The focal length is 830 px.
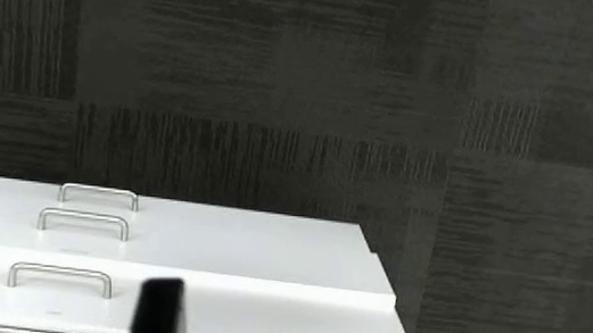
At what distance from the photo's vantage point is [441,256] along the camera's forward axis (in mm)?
1513

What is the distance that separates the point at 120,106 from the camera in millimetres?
1406

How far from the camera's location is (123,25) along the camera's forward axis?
4.493ft

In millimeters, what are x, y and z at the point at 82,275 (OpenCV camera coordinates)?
(-251, 128, 962)

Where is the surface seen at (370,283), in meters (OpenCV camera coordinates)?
(0.097, 0.157, 1.107)

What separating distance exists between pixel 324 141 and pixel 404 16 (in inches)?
9.57

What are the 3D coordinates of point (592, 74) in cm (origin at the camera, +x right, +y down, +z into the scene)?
(49.3, -15.2, 143.8)

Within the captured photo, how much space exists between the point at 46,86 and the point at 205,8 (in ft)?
0.977

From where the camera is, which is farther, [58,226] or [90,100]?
[90,100]

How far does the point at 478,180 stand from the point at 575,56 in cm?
25.7

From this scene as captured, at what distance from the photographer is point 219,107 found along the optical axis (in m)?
1.416

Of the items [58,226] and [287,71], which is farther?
[287,71]

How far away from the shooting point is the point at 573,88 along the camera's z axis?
144.2 cm

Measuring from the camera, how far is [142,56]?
1.385m

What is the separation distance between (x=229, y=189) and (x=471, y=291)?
48.4 centimetres

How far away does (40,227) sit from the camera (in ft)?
3.609

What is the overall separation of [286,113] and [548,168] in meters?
0.468

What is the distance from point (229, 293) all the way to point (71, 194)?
0.364 meters

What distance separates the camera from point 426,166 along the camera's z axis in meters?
1.464

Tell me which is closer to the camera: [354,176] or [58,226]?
[58,226]

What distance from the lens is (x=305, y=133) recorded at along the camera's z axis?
4.711 feet
